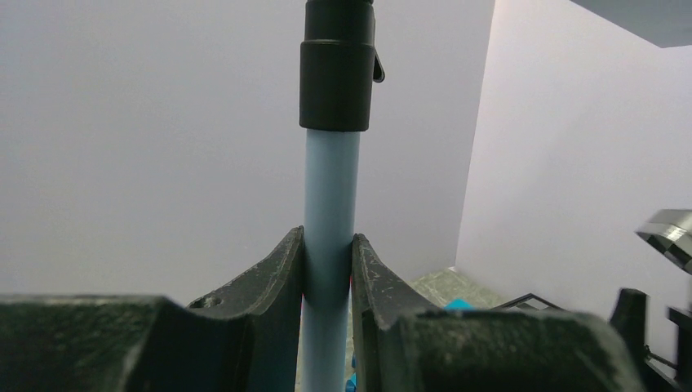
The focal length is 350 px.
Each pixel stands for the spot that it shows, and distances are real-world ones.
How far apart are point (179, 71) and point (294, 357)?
0.484m

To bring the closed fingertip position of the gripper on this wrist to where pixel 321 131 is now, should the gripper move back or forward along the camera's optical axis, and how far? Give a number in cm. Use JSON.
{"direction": "back", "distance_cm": 3.3}

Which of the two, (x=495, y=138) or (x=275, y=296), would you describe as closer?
(x=275, y=296)

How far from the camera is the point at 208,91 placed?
511 millimetres

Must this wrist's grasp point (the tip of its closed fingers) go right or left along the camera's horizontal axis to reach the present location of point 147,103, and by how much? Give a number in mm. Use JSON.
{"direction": "left", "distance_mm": 261}

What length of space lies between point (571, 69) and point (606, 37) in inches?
2.76

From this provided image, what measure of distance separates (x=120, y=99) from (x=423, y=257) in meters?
0.698

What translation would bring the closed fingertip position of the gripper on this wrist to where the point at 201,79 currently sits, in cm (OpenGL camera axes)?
(-19.9, 18.7, -35.3)

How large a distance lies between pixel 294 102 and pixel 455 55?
1.303 feet

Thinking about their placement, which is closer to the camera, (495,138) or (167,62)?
(167,62)

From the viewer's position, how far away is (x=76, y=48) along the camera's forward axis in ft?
1.372

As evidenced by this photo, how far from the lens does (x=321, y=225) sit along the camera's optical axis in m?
0.122

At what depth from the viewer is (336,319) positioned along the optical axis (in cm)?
13.1

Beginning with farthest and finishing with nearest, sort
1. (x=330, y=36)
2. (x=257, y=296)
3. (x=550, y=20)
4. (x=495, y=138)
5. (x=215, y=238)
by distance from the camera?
(x=495, y=138)
(x=550, y=20)
(x=215, y=238)
(x=330, y=36)
(x=257, y=296)

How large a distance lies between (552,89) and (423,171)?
0.301 meters

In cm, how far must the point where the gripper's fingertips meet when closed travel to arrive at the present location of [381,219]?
62.0

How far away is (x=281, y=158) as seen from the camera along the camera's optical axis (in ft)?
1.969

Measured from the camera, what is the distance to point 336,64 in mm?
111

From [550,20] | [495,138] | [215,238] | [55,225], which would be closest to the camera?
[55,225]

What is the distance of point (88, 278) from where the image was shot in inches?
18.92

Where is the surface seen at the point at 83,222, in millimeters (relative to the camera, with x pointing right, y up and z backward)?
(-347, -32, -463)

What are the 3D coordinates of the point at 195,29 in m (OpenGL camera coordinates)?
(-0.206, 0.232, -0.482)

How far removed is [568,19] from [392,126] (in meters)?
0.384

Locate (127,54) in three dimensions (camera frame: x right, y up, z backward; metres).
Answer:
(-0.279, 0.185, -0.447)

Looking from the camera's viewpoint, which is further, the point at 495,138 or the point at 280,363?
the point at 495,138

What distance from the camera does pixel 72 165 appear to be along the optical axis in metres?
0.442

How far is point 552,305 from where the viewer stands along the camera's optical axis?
0.749m
